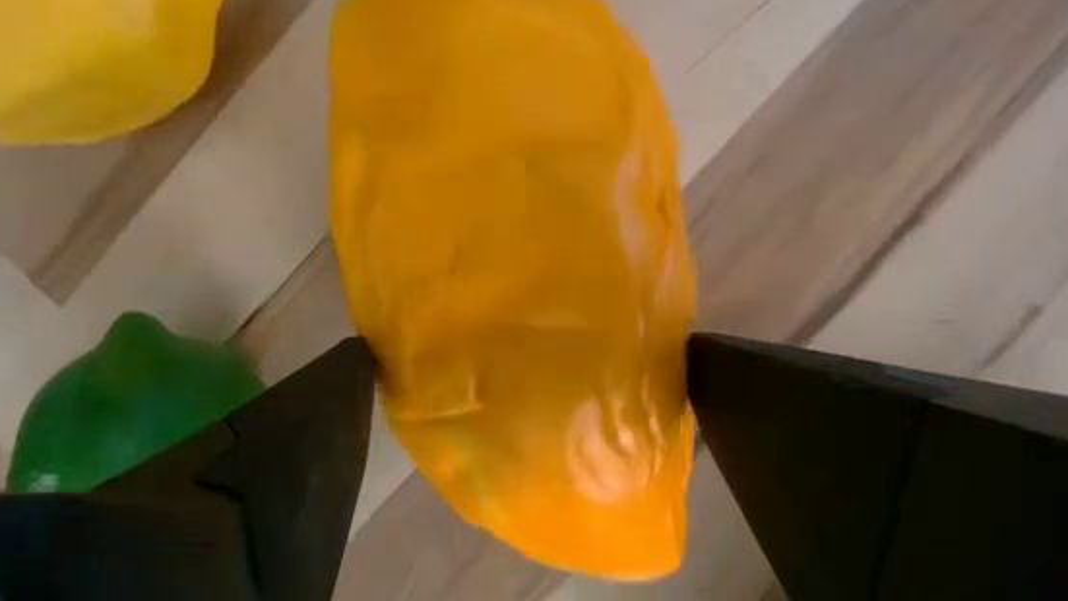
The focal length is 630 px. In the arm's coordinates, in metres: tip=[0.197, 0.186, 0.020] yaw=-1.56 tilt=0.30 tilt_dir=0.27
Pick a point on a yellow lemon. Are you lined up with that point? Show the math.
Yellow lemon: at (28, 20)
Going straight down, the gripper lands at: (536, 361)
Error right in the picture ≈ -0.083 m
Error up in the picture ≈ 0.057 m
Picture right, in the arm's axes = (cos(yaw), sin(yaw)) = (cos(-1.56), sin(-1.56)) = (0.011, -1.000)
Picture up, in the arm's axes = (-sin(yaw), cos(yaw)) = (1.000, 0.011)
Move = error right × picture right + error up × picture up = -0.083 × (0.011, -1.000) + 0.057 × (1.000, 0.011) = (0.056, 0.084) m
New position = tip + move = (0.197, 0.186) + (0.056, 0.084) = (0.253, 0.270) m
Distance to move = √(0.056² + 0.084²) = 0.101 m
Lined up (within 0.02 m)? 0.101 ≥ 0.02, so no
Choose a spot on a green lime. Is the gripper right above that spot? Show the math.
Green lime: at (125, 410)
Going straight down, the gripper lands at: (536, 361)
Error right in the picture ≈ -0.073 m
Error up in the picture ≈ -0.010 m
Picture right, in the arm's axes = (cos(yaw), sin(yaw)) = (cos(-1.56), sin(-1.56)) = (0.011, -1.000)
Picture up, in the arm's axes = (-sin(yaw), cos(yaw)) = (1.000, 0.011)
Move = error right × picture right + error up × picture up = -0.073 × (0.011, -1.000) + (-0.010) × (1.000, 0.011) = (-0.011, 0.073) m
New position = tip + move = (0.197, 0.186) + (-0.011, 0.073) = (0.186, 0.259) m
Distance to move = √((-0.011)² + 0.073²) = 0.074 m
Lined up (within 0.02 m)? 0.074 ≥ 0.02, so no
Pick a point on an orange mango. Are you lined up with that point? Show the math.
Orange mango: at (512, 241)
Going straight down, the gripper lands at: (536, 361)
Error right in the picture ≈ -0.004 m
Error up in the picture ≈ 0.021 m
Picture right, in the arm's axes = (cos(yaw), sin(yaw)) = (cos(-1.56), sin(-1.56)) = (0.011, -1.000)
Picture up, in the arm's axes = (-sin(yaw), cos(yaw)) = (1.000, 0.011)
Move = error right × picture right + error up × picture up = -0.004 × (0.011, -1.000) + 0.021 × (1.000, 0.011) = (0.021, 0.004) m
New position = tip + move = (0.197, 0.186) + (0.021, 0.004) = (0.218, 0.190) m
Distance to move = √(0.021² + 0.004²) = 0.021 m
Lined up (within 0.02 m)? 0.021 ≥ 0.02, so no
